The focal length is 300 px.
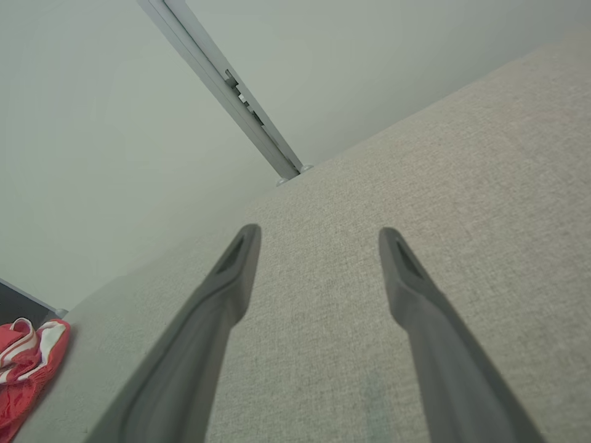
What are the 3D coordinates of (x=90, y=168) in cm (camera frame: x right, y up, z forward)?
(-48.4, 12.5, 74.7)

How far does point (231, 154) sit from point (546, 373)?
0.67 m

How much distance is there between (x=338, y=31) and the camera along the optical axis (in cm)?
53.6

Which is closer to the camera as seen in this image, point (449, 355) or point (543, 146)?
point (449, 355)

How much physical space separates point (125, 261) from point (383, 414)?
967mm

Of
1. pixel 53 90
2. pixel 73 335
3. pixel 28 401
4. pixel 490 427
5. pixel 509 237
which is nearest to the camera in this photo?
pixel 490 427

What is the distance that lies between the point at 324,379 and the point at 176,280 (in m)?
0.28

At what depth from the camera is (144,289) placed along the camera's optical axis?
45.4 centimetres

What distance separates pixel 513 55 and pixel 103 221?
1026mm

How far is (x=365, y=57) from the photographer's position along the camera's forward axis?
1.828 ft

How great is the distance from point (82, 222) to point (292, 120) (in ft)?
2.10

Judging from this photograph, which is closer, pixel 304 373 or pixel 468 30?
pixel 304 373

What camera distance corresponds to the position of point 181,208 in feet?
2.63

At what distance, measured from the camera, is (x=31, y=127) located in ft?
2.27

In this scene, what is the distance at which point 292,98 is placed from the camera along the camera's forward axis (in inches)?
24.36

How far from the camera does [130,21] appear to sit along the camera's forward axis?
556 mm

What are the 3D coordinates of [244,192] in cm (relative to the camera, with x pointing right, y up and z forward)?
(-12.5, 7.2, 76.5)

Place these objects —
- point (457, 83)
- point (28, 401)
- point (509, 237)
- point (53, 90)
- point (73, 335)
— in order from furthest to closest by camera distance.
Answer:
point (53, 90) > point (457, 83) > point (73, 335) > point (28, 401) > point (509, 237)

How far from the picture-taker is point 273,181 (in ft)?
2.43

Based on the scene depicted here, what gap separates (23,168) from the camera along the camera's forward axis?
0.76m

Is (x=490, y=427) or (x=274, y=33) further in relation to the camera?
(x=274, y=33)

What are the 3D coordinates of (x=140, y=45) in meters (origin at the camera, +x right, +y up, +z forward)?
(-0.289, 0.331, 0.579)

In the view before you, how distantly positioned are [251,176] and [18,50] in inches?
19.81
